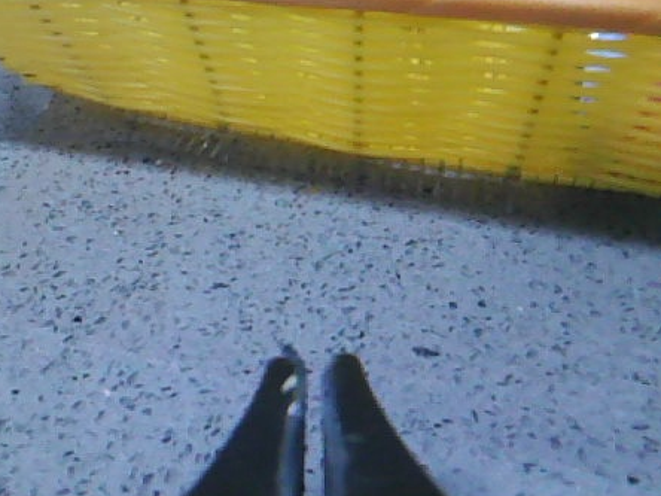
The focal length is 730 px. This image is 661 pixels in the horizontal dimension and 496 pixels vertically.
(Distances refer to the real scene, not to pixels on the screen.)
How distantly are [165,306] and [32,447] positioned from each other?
1.83 inches

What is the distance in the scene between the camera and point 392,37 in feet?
0.570

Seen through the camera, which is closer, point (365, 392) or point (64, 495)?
point (365, 392)

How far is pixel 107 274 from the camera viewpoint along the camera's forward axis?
19.4 cm

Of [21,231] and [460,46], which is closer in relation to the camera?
[460,46]

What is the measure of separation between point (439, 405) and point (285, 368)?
69mm

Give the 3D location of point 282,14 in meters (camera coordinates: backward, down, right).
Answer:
(-0.173, -0.057, -0.012)

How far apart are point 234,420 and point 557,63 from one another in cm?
11.0

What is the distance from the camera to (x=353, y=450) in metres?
0.086

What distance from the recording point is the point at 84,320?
0.182 metres

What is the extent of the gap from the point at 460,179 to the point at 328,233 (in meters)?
0.050

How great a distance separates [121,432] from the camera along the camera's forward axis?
0.521ft

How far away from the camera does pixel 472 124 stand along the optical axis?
7.89 inches

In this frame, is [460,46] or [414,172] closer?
[460,46]

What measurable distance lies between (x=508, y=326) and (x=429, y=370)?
0.084ft

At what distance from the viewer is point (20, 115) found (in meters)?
0.252

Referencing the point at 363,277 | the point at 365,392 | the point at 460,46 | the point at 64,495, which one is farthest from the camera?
the point at 363,277

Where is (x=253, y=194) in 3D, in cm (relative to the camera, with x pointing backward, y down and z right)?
(-22.2, -1.6, -2.4)

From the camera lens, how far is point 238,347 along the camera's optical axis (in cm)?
17.7

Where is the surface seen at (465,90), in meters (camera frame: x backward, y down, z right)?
(-0.187, -0.041, 0.035)

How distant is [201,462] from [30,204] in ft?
0.344

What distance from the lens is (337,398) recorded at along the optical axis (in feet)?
0.323

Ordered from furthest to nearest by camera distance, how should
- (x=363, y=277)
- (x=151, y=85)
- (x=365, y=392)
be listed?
(x=151, y=85) → (x=363, y=277) → (x=365, y=392)
